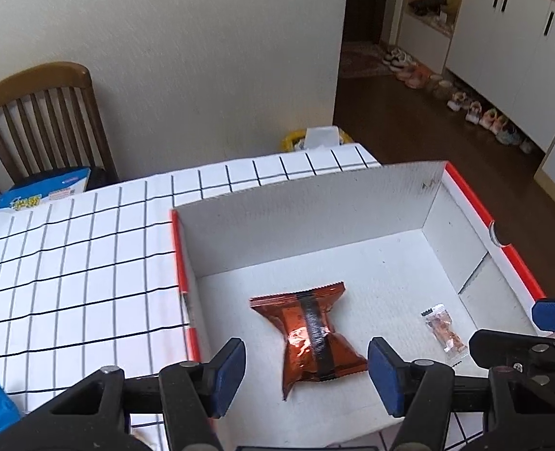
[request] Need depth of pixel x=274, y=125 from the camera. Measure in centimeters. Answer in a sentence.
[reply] Pixel x=274, y=125 sits about 129 cm away.
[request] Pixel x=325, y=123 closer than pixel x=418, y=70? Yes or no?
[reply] Yes
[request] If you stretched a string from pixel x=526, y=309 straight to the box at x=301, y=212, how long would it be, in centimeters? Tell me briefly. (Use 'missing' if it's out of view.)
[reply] About 23 cm.
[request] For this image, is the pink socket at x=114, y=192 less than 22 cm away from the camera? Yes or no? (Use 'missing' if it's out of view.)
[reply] missing
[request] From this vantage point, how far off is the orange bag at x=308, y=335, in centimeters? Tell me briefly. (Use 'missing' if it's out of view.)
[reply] 28 cm.
